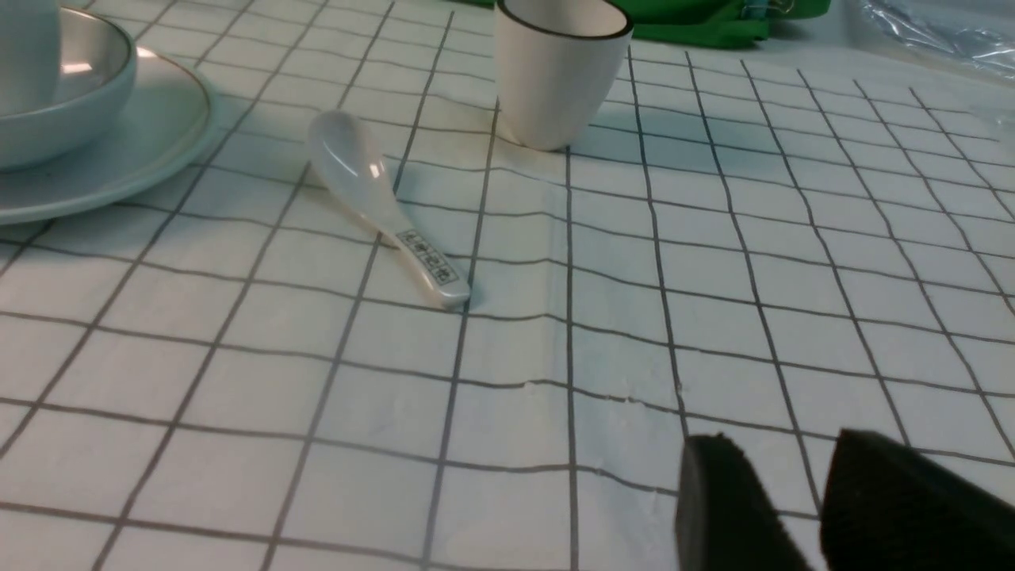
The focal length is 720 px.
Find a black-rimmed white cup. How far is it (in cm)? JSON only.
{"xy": [561, 72], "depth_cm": 39.1}
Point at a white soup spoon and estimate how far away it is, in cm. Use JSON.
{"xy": [381, 208], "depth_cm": 35.9}
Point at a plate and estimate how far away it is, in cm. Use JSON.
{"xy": [162, 151], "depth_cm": 35.9}
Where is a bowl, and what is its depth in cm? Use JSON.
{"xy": [96, 115], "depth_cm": 32.5}
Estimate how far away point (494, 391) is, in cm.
29.1
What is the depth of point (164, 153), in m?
0.357
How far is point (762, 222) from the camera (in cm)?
41.9
